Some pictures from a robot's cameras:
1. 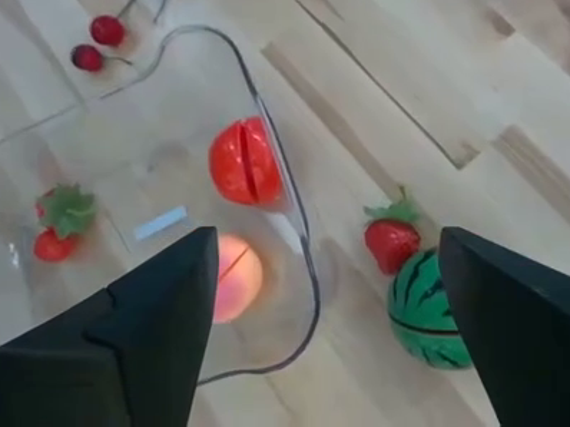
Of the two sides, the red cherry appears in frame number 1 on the left.
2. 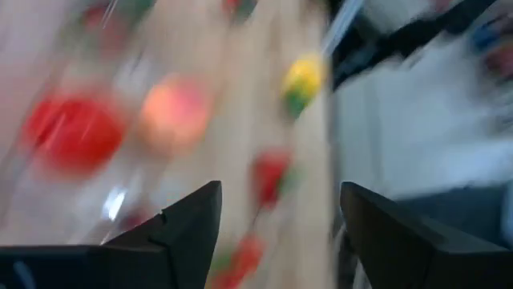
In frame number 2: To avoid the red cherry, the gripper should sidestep right.
